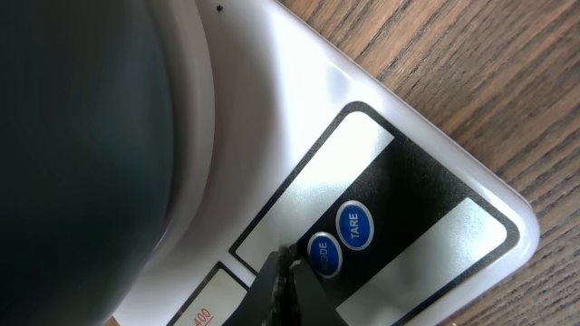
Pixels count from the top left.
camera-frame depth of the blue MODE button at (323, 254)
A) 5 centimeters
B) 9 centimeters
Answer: B) 9 centimeters
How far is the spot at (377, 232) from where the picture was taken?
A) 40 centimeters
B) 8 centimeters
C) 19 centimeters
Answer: B) 8 centimeters
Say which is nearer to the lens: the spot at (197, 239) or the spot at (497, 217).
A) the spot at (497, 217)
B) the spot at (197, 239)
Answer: A) the spot at (497, 217)
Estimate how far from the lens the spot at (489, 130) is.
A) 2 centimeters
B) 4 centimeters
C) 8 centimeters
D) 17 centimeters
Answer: C) 8 centimeters
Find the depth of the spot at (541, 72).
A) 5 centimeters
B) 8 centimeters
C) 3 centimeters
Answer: B) 8 centimeters
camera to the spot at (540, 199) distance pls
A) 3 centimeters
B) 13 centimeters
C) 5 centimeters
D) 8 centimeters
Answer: D) 8 centimeters
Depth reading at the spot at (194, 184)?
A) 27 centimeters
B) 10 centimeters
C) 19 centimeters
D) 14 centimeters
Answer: B) 10 centimeters
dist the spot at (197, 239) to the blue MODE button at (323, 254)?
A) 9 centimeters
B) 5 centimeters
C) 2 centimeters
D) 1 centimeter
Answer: B) 5 centimeters
